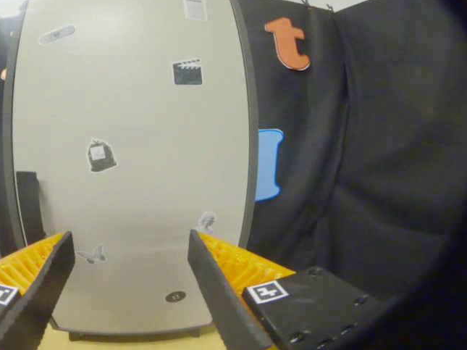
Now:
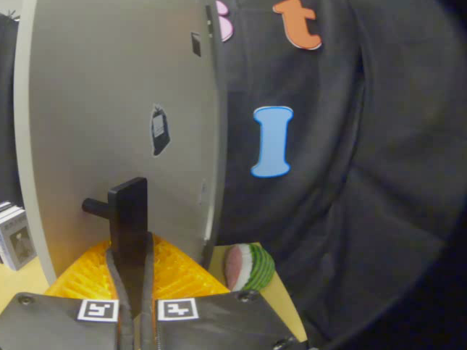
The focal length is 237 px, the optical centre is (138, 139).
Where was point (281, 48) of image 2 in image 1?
[271, 69]
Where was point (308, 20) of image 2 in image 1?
[298, 40]
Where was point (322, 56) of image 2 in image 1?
[310, 77]
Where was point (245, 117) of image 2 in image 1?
hidden
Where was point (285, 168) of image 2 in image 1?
[276, 190]
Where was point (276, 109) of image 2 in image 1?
[268, 131]
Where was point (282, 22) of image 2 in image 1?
[273, 41]
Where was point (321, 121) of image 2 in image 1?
[310, 141]
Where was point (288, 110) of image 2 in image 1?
[279, 132]
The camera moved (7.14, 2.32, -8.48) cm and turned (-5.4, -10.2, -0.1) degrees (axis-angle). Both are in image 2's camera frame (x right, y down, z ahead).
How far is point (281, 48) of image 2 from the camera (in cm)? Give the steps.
Same point in image 1: (271, 69)
Lens distortion: too large to triangulate
Depth by eye: about 62.6 cm
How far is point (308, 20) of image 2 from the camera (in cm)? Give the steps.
Same point in image 1: (298, 40)
Lens distortion: too large to triangulate
Depth by eye: about 55.7 cm
